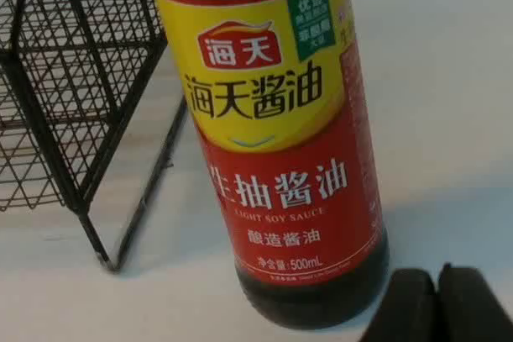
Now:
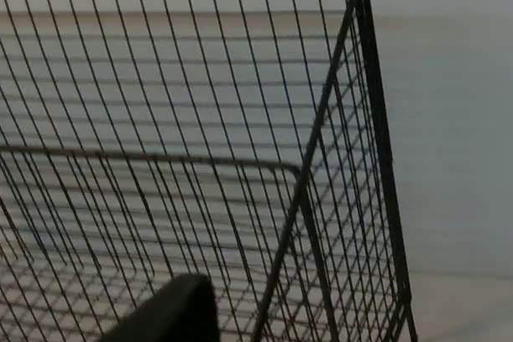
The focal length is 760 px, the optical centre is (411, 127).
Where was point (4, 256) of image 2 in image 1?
out of view
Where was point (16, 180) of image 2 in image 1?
out of view
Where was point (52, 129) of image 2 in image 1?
out of view
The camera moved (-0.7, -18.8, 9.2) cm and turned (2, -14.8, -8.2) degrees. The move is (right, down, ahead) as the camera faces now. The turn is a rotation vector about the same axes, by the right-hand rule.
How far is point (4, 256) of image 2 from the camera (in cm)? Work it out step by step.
Match in image 1: out of view, so can't triangulate
Depth by eye ≈ 58.1 cm
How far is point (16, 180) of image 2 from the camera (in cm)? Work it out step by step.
Match in image 1: out of view, so can't triangulate
Depth by eye ≈ 53.8 cm
